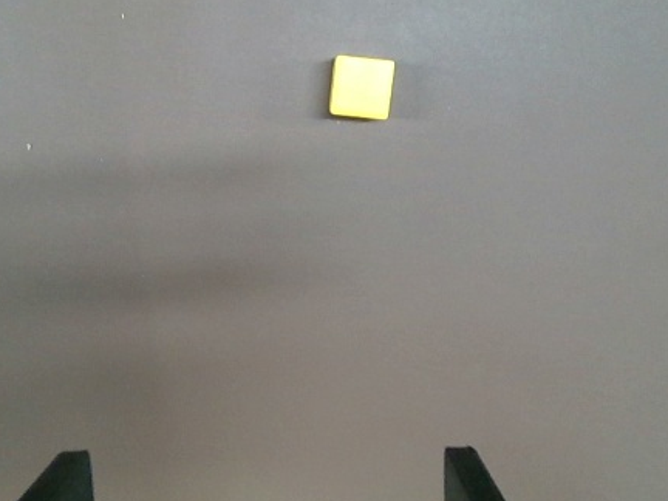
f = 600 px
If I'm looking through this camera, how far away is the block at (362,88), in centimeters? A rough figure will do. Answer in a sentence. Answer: Along the camera's viewing axis, the block at (362,88) is 53 cm out.
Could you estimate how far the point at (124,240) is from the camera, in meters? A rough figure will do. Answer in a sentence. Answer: In this image, the depth of the point at (124,240) is roughly 0.59 m.
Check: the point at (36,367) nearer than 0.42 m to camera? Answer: No
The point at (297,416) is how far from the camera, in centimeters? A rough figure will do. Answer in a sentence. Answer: In this image, the depth of the point at (297,416) is roughly 65 cm.
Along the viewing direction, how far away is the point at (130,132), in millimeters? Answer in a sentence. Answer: The depth of the point at (130,132) is 563 mm.
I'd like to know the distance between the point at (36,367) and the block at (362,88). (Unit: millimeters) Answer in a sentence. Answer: The point at (36,367) and the block at (362,88) are 447 mm apart.
